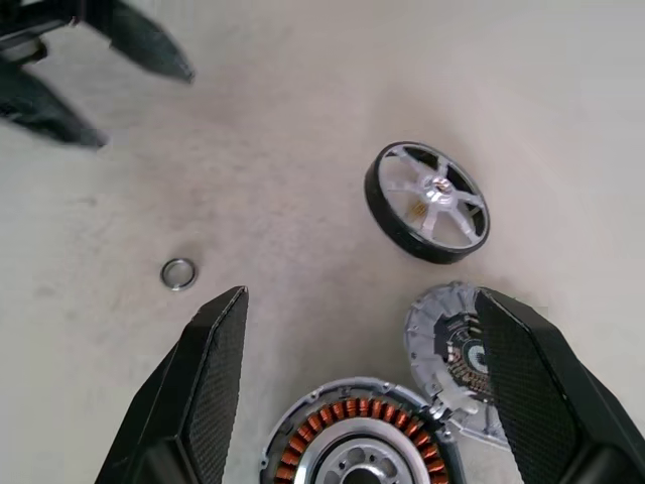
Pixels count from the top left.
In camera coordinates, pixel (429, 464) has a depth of 170 mm.
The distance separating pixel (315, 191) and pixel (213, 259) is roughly 81 mm.
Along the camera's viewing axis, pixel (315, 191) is 266 mm out.
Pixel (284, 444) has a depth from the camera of 170 mm.
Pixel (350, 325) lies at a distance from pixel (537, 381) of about 150 mm.
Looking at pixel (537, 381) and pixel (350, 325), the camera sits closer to pixel (537, 381).
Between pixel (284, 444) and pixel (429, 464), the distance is 63 mm.
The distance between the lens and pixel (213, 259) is 234 mm.
